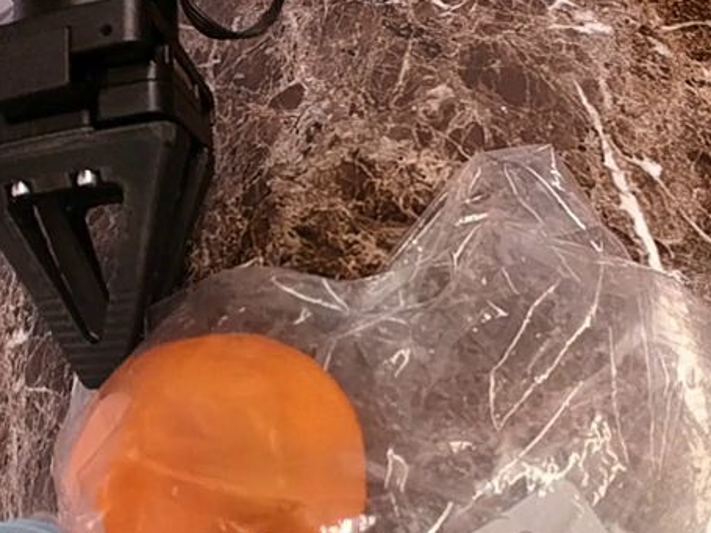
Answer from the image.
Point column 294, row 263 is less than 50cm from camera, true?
Yep
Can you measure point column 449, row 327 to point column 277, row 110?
Approximately 12.7cm.
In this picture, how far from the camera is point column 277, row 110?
Approximately 23.1cm.
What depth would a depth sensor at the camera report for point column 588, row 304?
The depth is 15.7cm.
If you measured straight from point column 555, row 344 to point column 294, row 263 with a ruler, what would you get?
Estimated: 9.4cm.
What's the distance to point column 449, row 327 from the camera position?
It's about 16.6cm away.
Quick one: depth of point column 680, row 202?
Point column 680, row 202 sits about 16.3cm away.
